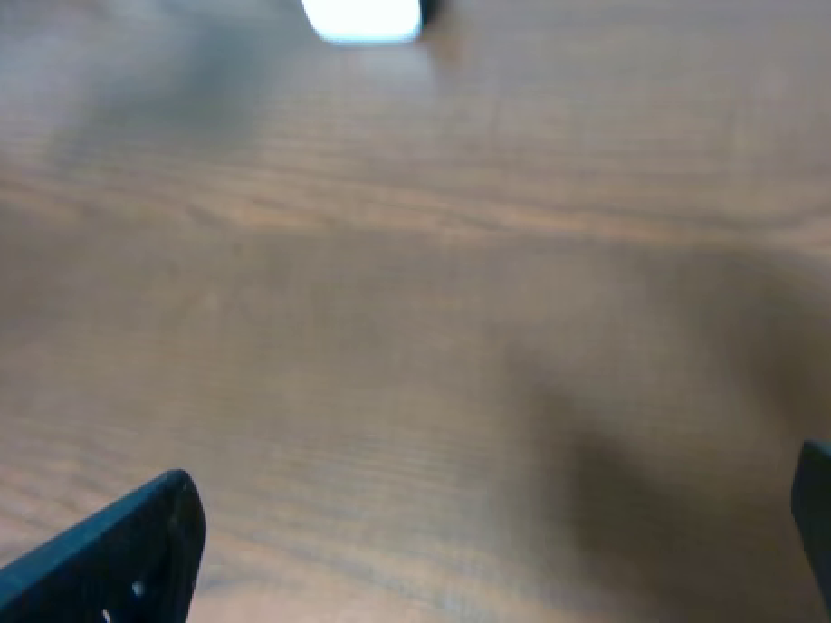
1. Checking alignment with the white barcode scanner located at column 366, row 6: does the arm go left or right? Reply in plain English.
Left for the white barcode scanner located at column 366, row 6.
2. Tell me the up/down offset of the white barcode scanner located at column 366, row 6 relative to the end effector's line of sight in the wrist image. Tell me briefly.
Looks like 8.5 centimeters up.
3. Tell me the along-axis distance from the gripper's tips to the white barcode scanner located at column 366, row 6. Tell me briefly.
Something like 38.1 centimeters.
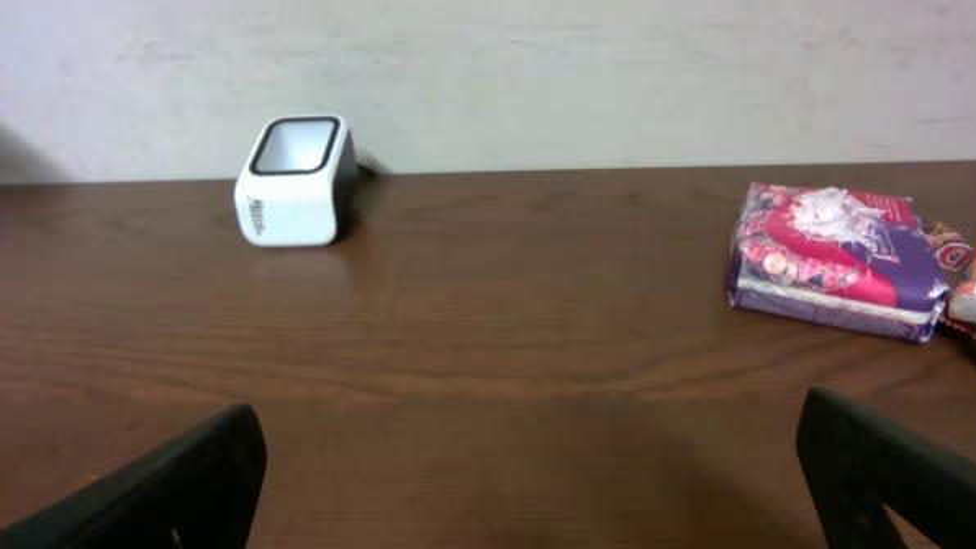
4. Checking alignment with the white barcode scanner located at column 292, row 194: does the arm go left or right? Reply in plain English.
Left for the white barcode scanner located at column 292, row 194.
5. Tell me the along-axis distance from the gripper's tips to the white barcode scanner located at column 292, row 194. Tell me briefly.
Something like 35.2 centimeters.
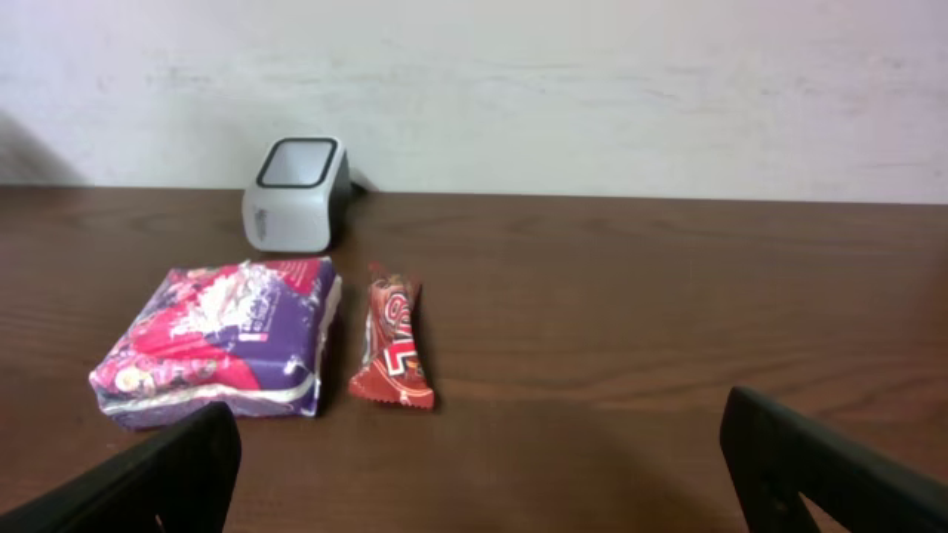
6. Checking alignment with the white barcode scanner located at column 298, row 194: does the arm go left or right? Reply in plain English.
Left for the white barcode scanner located at column 298, row 194.
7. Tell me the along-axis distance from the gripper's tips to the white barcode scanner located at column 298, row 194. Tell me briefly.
Something like 37.2 centimeters.
